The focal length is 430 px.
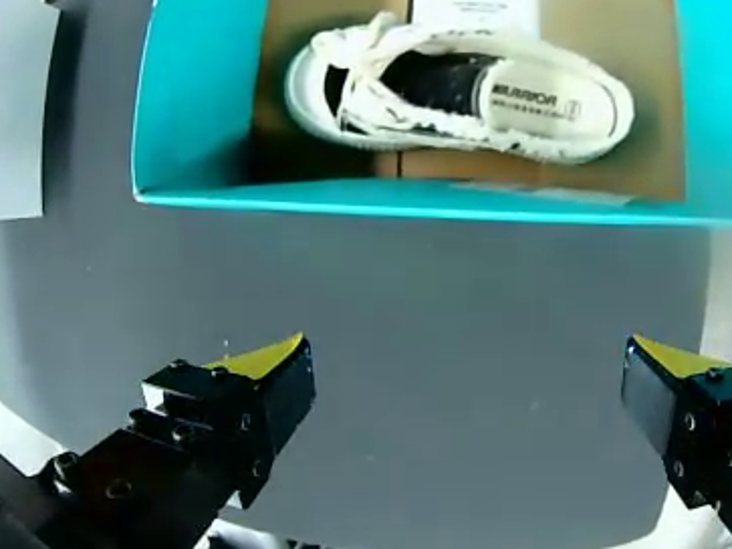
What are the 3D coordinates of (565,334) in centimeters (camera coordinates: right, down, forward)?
(16.7, 5.6, 33.6)

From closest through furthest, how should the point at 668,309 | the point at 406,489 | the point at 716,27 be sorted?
the point at 716,27 < the point at 668,309 < the point at 406,489

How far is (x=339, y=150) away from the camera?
34.8cm

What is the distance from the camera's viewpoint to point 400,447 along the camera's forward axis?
0.394 metres

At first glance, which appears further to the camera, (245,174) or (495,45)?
(245,174)

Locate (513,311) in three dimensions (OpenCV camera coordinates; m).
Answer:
(0.122, 0.034, 0.343)

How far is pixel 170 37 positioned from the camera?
0.228 meters

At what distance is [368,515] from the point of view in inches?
16.67

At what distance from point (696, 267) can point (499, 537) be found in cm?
35.4

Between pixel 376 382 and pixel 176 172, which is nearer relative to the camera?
pixel 176 172

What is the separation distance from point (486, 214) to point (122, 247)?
0.420 meters

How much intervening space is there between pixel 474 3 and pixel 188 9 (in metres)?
0.233

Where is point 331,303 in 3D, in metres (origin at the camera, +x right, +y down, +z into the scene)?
(-0.031, 0.026, 0.379)

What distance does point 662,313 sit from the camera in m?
0.312

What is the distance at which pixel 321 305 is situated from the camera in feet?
1.253

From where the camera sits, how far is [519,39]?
0.220 m

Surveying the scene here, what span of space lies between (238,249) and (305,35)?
0.203 meters

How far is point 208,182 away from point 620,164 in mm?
328

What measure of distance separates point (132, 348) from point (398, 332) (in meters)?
0.328

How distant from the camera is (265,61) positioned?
1.138ft

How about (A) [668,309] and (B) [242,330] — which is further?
(B) [242,330]

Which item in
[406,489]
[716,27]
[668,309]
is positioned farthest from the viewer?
[406,489]

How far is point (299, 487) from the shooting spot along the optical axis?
1.425 ft
